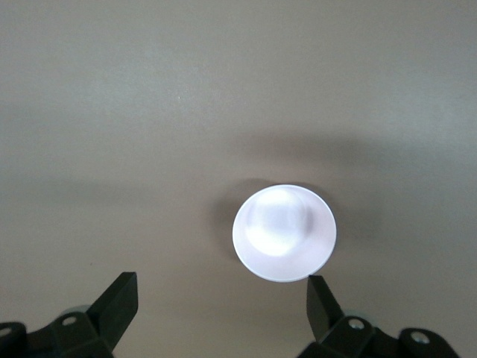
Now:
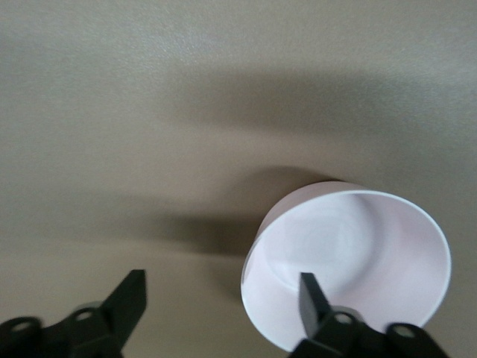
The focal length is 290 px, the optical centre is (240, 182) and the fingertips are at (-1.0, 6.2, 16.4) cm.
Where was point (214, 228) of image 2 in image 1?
[218, 210]
